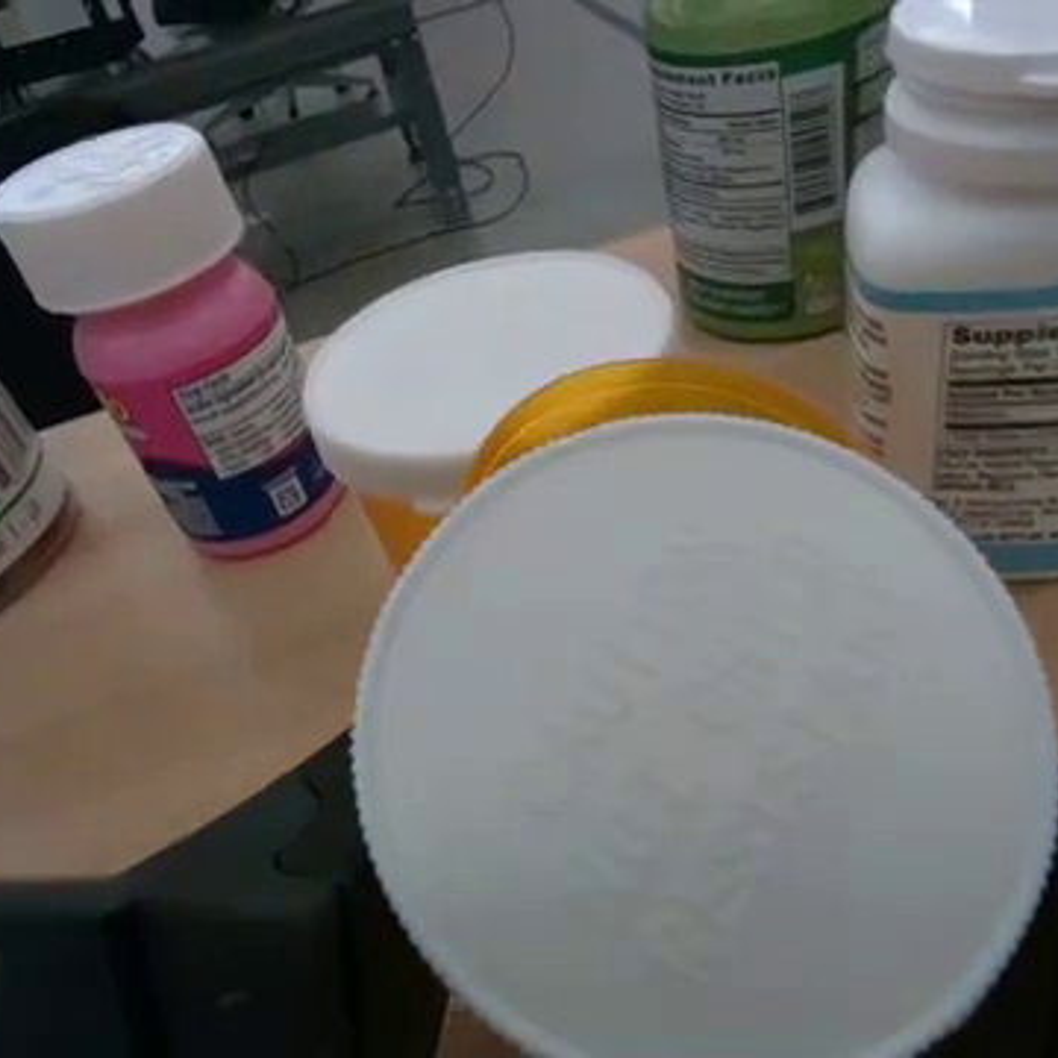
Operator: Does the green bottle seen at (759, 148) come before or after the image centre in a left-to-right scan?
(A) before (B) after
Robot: B
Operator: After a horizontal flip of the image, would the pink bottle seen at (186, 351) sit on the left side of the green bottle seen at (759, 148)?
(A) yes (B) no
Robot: B
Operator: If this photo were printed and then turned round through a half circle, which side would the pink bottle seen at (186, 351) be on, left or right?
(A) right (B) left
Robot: A
